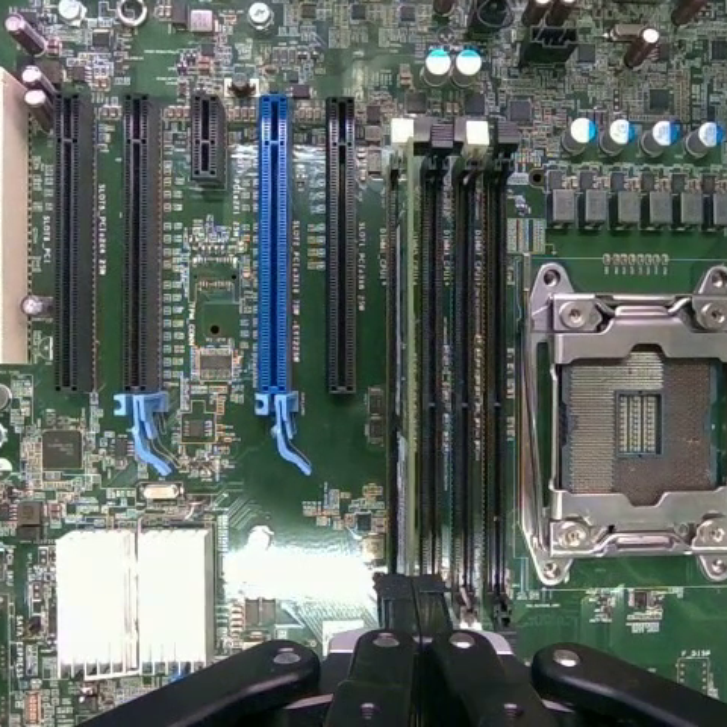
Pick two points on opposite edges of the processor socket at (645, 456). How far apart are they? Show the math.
True span ≈ 8.3 cm
Edges: (642, 295), (647, 553)
Apparent span = √((647 − 642)² + (553 − 295)²) = 258 px
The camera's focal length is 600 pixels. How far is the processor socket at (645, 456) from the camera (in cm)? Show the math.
Distance = focal length × true span / apparent span = 600 × 8.3 / 258 = 19.3 cm
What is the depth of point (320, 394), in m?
0.190
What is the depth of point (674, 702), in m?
0.083
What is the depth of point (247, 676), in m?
0.086
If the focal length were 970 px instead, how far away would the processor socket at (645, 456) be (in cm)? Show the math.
Distance = focal length × true span / apparent span = 970 × 8.3 / 258 = 31.2 cm
